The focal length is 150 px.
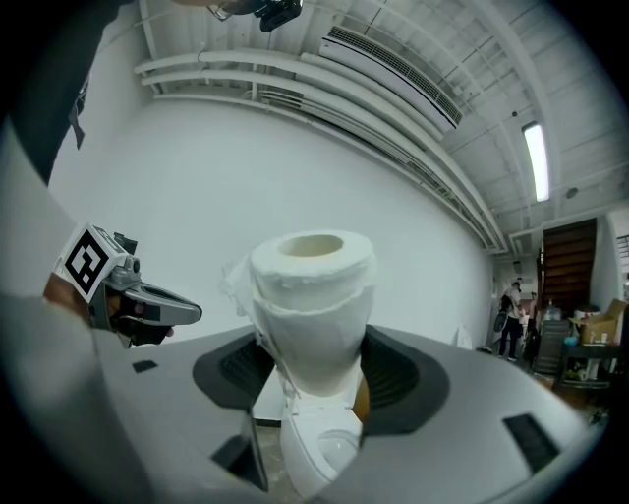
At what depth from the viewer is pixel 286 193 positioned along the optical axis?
3.394ft

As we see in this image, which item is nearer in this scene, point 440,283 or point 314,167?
point 314,167

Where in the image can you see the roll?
(311, 304)

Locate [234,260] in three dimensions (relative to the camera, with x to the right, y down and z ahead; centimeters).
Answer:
(-52.7, 4.7, 86.1)

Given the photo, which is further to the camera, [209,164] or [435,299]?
[435,299]

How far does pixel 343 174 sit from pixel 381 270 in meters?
0.895

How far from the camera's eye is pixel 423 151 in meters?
1.075

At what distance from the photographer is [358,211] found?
1201mm

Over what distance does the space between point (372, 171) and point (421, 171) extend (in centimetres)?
69.6

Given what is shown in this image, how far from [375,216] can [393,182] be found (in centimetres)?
54.1

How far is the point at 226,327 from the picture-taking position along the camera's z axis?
2.536 feet

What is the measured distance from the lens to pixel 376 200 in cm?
128.6

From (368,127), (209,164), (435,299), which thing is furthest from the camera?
(435,299)

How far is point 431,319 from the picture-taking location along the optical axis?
1.316 meters

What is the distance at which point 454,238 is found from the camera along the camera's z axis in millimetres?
1683

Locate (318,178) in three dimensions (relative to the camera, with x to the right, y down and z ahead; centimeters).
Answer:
(0.7, -60.5, 113.5)

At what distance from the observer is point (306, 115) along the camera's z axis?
1.089 meters

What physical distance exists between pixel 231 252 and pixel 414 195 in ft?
6.242
